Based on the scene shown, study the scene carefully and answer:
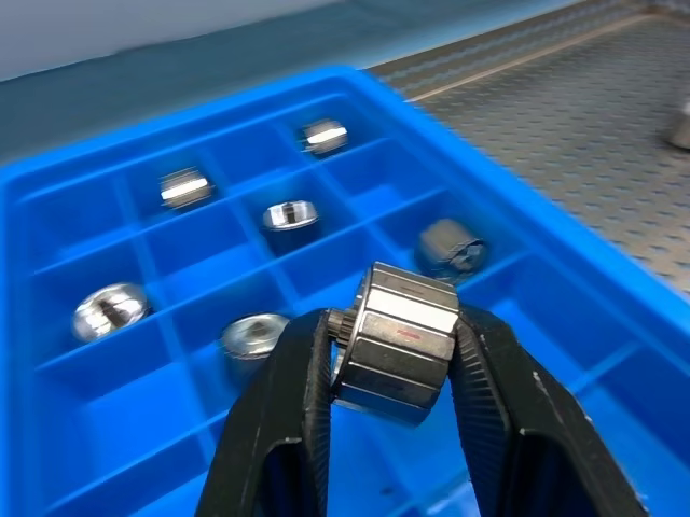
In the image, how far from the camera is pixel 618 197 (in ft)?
0.938

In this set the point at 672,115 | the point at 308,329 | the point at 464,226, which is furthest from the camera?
the point at 672,115

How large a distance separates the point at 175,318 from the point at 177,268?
59 mm

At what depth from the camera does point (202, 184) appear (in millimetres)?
249

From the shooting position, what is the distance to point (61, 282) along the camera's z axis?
0.200 m

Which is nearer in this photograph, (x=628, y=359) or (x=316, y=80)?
(x=628, y=359)

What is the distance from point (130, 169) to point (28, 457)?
6.33 inches

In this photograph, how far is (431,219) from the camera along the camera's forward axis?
0.763ft

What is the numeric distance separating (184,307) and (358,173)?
13.3 centimetres

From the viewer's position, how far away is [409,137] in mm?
240

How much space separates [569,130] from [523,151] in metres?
0.051

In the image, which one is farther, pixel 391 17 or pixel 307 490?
pixel 391 17

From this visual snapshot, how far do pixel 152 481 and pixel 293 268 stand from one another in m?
0.102

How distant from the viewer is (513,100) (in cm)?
37.6

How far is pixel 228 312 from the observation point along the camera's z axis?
0.197 metres

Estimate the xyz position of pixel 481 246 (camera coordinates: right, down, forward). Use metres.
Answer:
(0.066, -0.008, 0.206)

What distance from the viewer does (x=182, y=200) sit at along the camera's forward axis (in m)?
0.246

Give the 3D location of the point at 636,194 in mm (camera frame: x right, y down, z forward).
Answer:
(199, -46, 287)

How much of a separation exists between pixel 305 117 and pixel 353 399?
0.227 m

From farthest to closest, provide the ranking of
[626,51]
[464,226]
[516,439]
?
[626,51]
[464,226]
[516,439]

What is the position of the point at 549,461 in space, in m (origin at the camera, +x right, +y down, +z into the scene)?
(0.029, 0.029, 0.061)

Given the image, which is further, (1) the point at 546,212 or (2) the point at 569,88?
(2) the point at 569,88

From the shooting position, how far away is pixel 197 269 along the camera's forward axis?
238mm
